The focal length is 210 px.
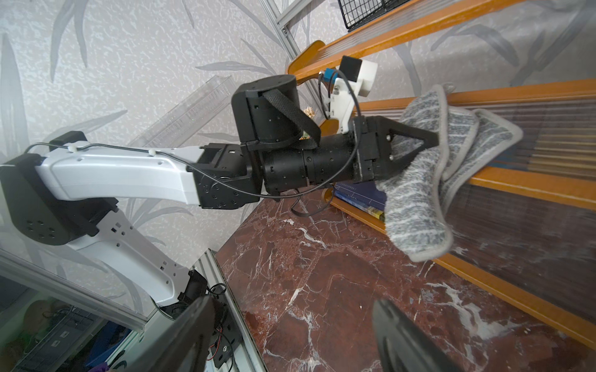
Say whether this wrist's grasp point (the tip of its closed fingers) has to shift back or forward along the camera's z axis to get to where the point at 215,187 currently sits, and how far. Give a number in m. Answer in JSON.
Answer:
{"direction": "forward", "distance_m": 0.152}

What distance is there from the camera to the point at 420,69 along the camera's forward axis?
0.573m

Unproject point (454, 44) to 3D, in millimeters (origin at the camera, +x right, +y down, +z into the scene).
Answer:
(381, -311, 487)

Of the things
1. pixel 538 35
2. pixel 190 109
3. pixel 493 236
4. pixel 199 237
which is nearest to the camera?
pixel 493 236

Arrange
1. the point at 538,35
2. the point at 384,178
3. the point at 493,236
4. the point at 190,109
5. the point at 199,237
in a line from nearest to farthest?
the point at 384,178
the point at 493,236
the point at 538,35
the point at 190,109
the point at 199,237

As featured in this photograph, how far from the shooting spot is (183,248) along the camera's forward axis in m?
0.744

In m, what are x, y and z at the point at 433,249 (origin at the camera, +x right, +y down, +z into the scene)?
(0.137, 0.055, 0.200)

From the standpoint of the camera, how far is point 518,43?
0.418 m

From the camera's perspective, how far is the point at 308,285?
434 millimetres

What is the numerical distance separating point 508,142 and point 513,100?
0.082 metres

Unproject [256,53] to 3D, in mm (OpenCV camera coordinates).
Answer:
(-127, -456, 762)

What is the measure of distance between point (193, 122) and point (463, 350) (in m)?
0.794

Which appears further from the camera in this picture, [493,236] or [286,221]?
[286,221]

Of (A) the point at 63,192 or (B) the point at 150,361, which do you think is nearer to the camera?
(B) the point at 150,361

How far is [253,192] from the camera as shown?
246 millimetres

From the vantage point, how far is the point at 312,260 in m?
0.469

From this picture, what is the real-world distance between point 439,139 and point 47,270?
0.925 meters

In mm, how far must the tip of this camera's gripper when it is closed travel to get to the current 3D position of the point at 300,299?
366

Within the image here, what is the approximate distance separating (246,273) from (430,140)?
0.514 m

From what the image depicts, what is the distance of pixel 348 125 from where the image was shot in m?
0.246

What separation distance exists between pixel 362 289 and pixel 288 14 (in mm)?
789

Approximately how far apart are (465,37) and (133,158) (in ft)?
2.205

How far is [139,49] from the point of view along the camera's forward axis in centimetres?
59.4

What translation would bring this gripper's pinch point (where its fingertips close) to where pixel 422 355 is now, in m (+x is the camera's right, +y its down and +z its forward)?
(0.038, -0.004, -0.034)

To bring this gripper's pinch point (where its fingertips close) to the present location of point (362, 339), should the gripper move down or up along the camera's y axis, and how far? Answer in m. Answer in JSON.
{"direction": "down", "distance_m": 0.165}

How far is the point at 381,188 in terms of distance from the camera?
0.273m

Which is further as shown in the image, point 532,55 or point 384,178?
point 532,55
